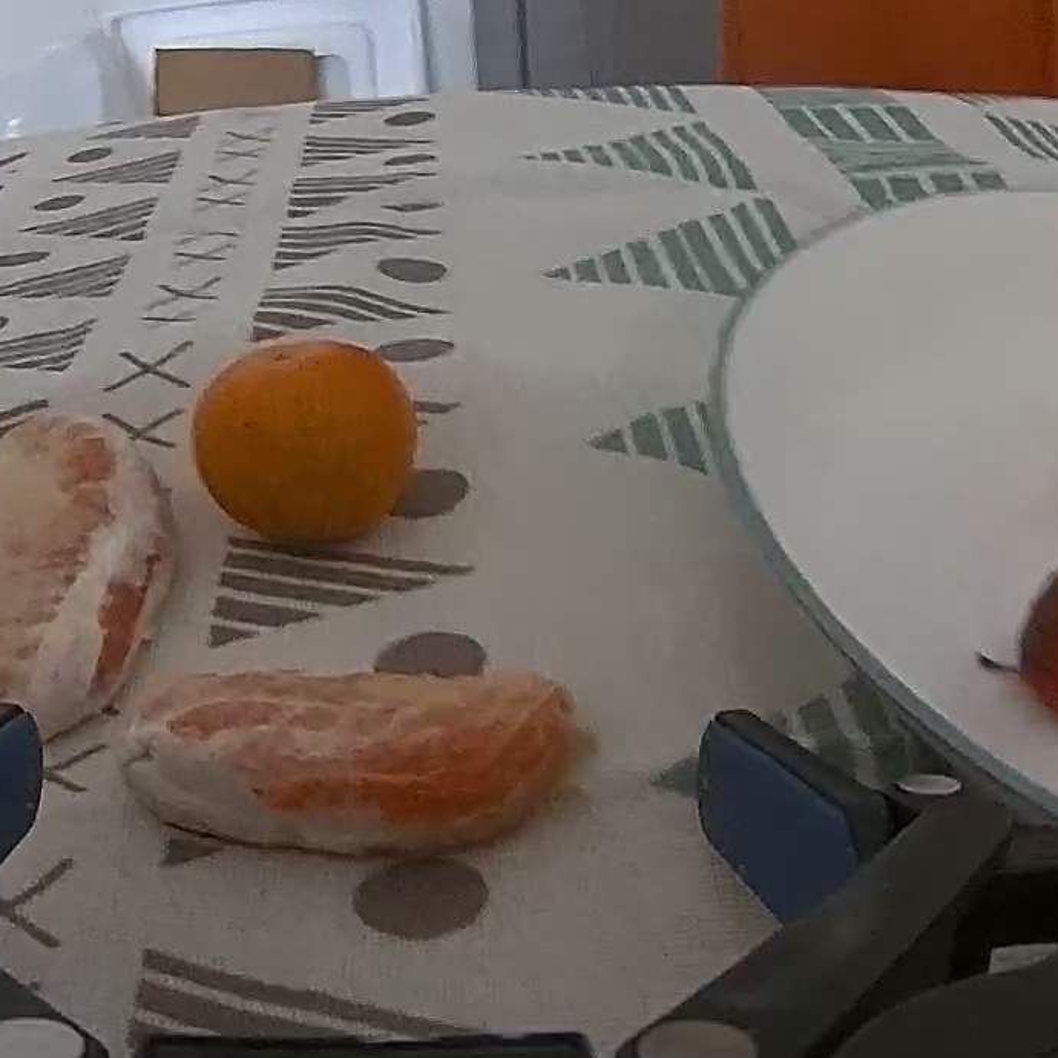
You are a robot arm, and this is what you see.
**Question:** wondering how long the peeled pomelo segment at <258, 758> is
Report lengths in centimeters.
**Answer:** 6.6 cm.

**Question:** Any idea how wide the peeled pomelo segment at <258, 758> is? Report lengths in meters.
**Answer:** 0.026 m.

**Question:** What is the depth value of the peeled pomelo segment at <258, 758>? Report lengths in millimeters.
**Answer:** 155 mm.

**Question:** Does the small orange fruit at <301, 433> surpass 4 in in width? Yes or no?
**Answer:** No.

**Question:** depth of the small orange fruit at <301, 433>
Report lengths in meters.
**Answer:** 0.207 m.

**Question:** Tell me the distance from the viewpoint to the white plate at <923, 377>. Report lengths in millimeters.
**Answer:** 214 mm.

